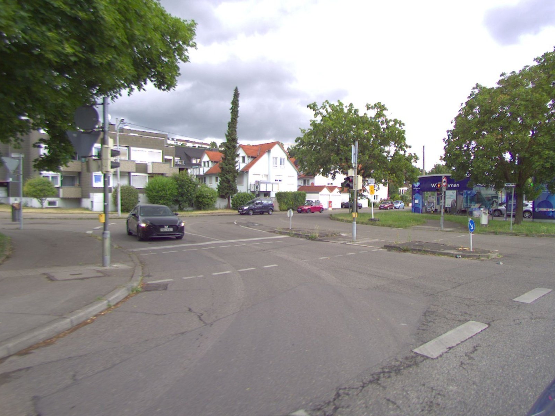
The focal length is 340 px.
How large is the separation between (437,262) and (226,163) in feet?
119

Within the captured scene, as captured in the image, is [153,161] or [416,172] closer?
[416,172]

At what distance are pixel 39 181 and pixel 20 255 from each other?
29350 mm

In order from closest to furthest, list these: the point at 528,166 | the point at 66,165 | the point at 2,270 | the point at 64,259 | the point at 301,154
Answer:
the point at 2,270
the point at 64,259
the point at 66,165
the point at 528,166
the point at 301,154

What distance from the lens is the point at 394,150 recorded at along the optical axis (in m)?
28.8

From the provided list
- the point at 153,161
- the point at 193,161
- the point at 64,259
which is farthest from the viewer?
the point at 193,161

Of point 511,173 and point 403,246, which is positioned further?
point 511,173

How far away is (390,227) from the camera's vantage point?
2105cm

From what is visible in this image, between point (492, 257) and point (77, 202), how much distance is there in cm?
4174

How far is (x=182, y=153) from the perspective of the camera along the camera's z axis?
79246 millimetres

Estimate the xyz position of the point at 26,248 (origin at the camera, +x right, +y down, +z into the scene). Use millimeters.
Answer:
(-7585, 1186, 10768)

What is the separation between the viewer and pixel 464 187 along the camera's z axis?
35.4 meters

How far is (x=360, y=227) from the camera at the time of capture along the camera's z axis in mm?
20190

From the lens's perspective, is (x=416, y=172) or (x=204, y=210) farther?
(x=204, y=210)

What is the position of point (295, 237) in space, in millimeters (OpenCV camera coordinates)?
(822, 1301, 15533)

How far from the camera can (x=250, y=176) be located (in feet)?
168

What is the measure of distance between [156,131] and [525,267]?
47747 millimetres

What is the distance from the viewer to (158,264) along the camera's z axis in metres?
8.99

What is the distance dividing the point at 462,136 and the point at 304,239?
13.5 m

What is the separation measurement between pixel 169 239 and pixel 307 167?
674 inches

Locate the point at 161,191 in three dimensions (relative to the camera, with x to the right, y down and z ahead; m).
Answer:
(-12.06, -1.66, 36.51)

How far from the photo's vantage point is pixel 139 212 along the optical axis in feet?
54.4

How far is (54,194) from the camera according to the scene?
35.2 m
